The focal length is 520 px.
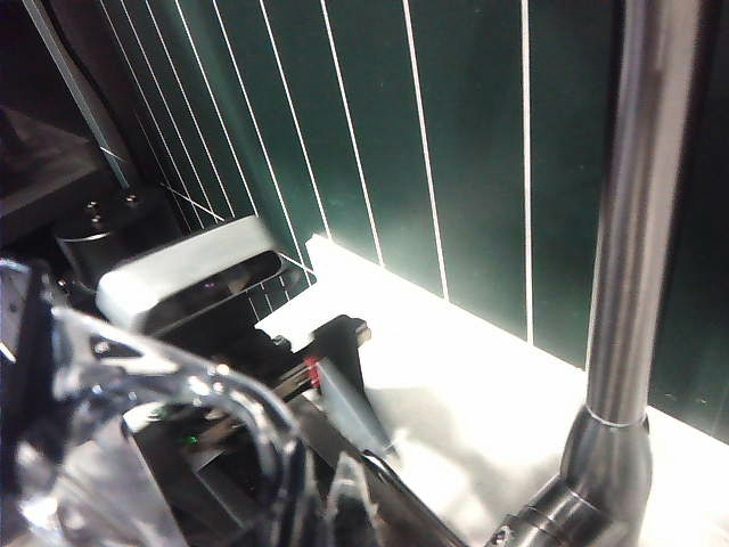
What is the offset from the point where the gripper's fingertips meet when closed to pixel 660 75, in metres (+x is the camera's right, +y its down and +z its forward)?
(0.077, -0.084, 0.028)

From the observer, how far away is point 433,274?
1.364 feet

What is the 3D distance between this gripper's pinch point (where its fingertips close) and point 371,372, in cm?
36.5

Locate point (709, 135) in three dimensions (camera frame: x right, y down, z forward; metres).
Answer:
(0.135, -0.055, 0.207)

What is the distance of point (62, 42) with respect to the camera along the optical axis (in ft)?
2.238

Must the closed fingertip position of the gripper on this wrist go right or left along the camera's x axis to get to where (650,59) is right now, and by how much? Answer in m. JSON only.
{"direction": "right", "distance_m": 0.074}

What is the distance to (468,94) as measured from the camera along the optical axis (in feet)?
0.953

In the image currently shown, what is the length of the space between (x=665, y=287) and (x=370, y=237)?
30.9cm

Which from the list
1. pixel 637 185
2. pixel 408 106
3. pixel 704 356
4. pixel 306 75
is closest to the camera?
pixel 637 185

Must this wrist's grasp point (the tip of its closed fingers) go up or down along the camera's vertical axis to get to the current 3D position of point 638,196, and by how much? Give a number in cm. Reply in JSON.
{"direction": "up", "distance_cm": 5.8}

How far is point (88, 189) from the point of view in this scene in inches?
38.29

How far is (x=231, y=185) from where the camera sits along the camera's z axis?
0.653 meters

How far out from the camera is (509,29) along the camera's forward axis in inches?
9.85

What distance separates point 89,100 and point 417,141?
1.947ft

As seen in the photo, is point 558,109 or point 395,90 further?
point 395,90

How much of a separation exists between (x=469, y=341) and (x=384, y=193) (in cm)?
13.5

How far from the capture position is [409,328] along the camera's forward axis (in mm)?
467

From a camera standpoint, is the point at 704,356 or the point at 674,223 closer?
the point at 674,223

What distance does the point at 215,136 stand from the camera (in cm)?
60.7

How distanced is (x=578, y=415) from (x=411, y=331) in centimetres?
24.3

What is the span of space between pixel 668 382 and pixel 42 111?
1.000 meters

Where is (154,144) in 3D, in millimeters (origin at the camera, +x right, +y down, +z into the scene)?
(-336, -198, 808)

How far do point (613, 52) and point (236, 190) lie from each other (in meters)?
0.574

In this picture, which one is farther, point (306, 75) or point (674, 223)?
point (306, 75)

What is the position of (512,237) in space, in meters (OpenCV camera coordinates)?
(0.089, -0.022, 0.326)

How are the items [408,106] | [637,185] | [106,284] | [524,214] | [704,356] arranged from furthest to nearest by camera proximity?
1. [408,106]
2. [524,214]
3. [704,356]
4. [106,284]
5. [637,185]

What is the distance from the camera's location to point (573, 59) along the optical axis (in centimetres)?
23.5
